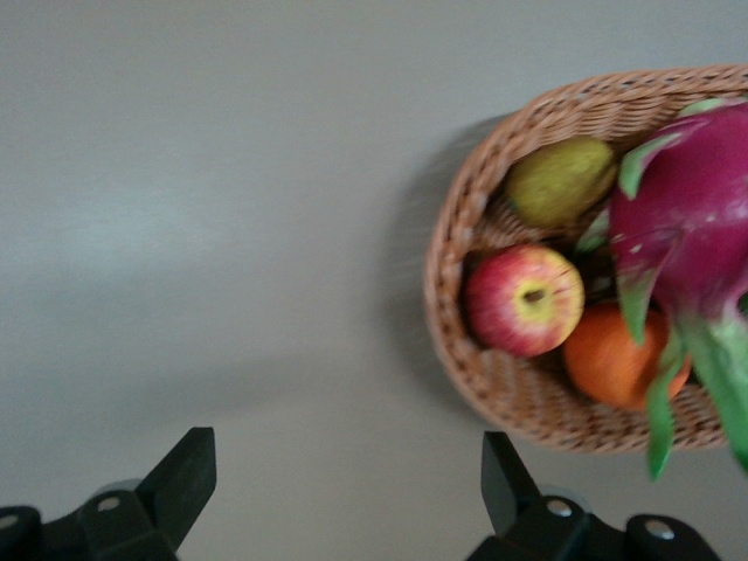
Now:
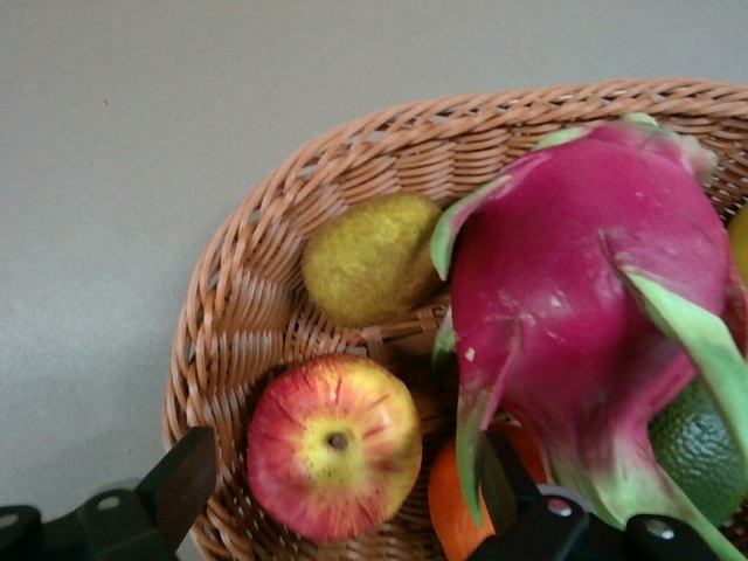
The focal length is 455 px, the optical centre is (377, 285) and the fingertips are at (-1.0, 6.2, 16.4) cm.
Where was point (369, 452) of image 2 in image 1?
[556, 303]
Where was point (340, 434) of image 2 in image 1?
[538, 291]
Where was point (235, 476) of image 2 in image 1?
[460, 313]
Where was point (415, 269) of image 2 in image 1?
[594, 191]
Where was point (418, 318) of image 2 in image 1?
[566, 227]
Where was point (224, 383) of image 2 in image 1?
[457, 256]
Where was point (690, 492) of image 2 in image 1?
out of view
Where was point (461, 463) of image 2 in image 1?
[628, 312]
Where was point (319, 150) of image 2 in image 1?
[542, 105]
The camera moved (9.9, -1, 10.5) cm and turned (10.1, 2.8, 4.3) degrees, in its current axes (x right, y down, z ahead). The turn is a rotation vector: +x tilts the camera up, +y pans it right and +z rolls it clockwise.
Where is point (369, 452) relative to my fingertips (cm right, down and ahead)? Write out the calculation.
Match in image 1: (556, 303)
Lens distortion: small
With the camera's turn undone = (556, 303) rotated by (-10.1, -2.8, -4.3) degrees = (538, 371)
Disparity in x = 538 − 369 = 169 px
Pixels from centre = 538 − 377 = 161 px
Depth = (focal length × move right − pixels from centre × move ahead) / disparity = (455 × 9.9 − 161 × 10.5) / 169 = (4504.5 − 1690.5) / 169 = 2814 / 169 = 16.7 cm
Right of the camera = (x − centre x) × depth / focal length = (369 − 377) × 16.7 / 455 = -0.3 cm
Down from the camera = (y − centre y) × depth / focal length = (452 − 285) × 16.7 / 455 = 6.1 cm
Offset = (right, down, depth) − fingertips = (-0.3, 6.1, 16.7) − (-1.0, 6.2, 16.4) = (0.7, -0.1, 0.3) cm
Between the fingers? yes
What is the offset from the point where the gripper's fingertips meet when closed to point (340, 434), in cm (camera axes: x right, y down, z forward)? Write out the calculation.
Match in image 1: (538, 291)
Lens distortion: small
With the camera's turn undone = (538, 291) rotated by (-10.1, -2.8, -4.3) degrees = (519, 360)
Disparity in x = 519 − 340 = 179 px
Pixels from centre = 519 − 377 = 142 px
Depth = (focal length × move right − pixels from centre × move ahead) / disparity = (455 × 9.9 − 142 × 10.5) / 179 = (4504.5 − 1491) / 179 = 3013.5 / 179 = 16.8 cm
Right of the camera = (x − centre x) × depth / focal length = (340 − 377) × 16.8 / 455 = -1.4 cm
Down from the camera = (y − centre y) × depth / focal length = (434 − 285) × 16.8 / 455 = 5.5 cm
Offset = (right, down, depth) − fingertips = (-1.4, 5.5, 16.8) − (-1.0, 6.2, 16.4) = (-0.4, -0.7, 0.4) cm
Between the fingers? yes
